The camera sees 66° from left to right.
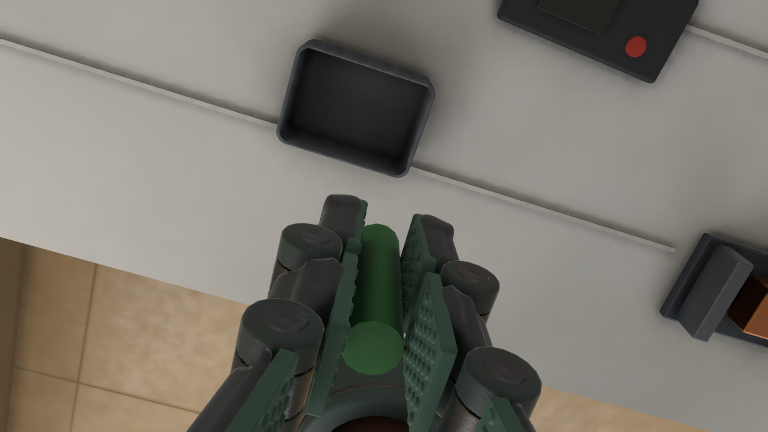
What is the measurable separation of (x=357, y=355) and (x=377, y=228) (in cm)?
5.9

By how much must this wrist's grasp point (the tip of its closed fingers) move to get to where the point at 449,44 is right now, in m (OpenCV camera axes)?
(0.054, -0.155, 0.307)

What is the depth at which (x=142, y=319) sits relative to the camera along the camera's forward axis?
1.619m

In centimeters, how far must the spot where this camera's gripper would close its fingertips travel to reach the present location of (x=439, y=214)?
36.7

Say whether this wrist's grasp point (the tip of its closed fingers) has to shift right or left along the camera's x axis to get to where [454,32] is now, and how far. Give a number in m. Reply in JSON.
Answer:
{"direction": "right", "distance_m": 0.058}

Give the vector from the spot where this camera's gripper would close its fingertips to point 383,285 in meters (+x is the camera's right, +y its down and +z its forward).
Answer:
(0.001, 0.004, -0.011)

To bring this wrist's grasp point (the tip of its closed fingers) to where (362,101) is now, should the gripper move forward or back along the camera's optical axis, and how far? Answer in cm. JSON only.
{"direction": "forward", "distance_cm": 32.2}

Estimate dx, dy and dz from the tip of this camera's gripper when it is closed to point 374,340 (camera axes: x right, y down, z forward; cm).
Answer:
(-0.2, 1.6, -2.6)

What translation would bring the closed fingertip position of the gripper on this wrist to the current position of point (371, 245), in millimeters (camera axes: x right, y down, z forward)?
(-3, -6, 13)

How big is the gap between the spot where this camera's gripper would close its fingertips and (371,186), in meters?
0.355

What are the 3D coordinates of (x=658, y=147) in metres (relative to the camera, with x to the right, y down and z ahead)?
(0.239, -0.060, 0.511)

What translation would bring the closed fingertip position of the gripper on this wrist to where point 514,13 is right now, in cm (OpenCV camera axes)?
(10.2, -17.2, 28.1)

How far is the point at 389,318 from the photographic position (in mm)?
147

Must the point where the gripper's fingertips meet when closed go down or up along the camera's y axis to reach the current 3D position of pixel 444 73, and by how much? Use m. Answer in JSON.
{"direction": "up", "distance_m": 0.134}

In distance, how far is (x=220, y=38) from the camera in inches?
18.79

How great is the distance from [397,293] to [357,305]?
15 mm

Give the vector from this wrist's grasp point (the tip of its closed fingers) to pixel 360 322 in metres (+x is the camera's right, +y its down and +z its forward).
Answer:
(-0.005, 0.011, -0.028)

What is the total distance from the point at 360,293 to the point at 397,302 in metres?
0.010

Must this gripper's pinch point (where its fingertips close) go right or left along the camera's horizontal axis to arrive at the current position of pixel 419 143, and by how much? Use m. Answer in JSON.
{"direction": "right", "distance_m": 0.032}

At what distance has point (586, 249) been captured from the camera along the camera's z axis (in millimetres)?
548
